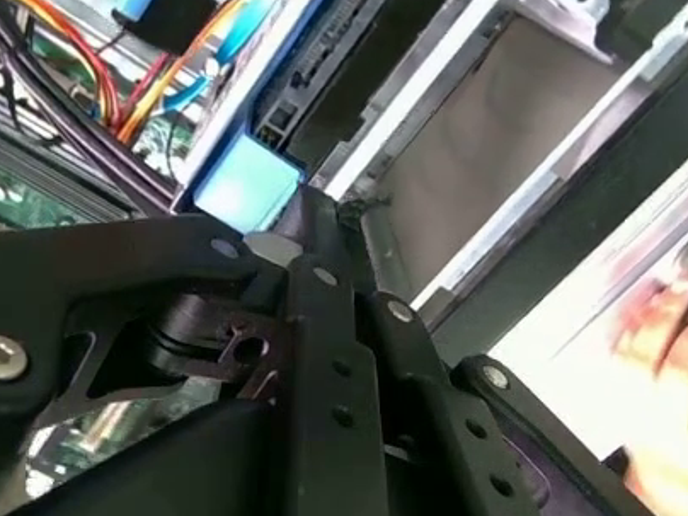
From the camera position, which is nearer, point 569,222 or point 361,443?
point 361,443

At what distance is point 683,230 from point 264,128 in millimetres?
305

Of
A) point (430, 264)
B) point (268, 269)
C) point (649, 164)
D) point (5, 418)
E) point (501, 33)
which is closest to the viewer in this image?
point (5, 418)

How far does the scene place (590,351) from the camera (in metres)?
0.443

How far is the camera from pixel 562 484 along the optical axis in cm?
10.6

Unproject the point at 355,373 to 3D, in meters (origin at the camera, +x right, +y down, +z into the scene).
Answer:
(0.001, 0.016, 0.093)

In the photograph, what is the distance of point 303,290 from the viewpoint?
110 mm

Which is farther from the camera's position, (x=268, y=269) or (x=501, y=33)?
(x=501, y=33)

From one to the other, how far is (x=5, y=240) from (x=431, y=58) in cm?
13.0

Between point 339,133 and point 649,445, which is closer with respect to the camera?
point 339,133

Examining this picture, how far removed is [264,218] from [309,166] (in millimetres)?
20

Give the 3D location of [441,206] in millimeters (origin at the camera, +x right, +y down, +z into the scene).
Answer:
(39, -20, 278)

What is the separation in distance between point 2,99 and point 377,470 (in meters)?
0.298

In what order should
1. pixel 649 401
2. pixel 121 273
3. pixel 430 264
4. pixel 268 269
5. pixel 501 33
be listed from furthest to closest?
pixel 649 401, pixel 501 33, pixel 430 264, pixel 268 269, pixel 121 273

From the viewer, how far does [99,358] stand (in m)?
0.096

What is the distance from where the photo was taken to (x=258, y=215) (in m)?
0.197

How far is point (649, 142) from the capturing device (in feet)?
0.592

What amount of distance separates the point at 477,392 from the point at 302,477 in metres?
0.053

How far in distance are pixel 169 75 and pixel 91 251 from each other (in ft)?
0.590

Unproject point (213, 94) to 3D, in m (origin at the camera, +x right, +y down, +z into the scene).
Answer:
(-0.052, -0.065, 0.265)

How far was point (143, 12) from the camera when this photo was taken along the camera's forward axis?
0.119m

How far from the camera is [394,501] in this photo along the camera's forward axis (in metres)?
0.085

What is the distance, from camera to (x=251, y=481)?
0.250 feet
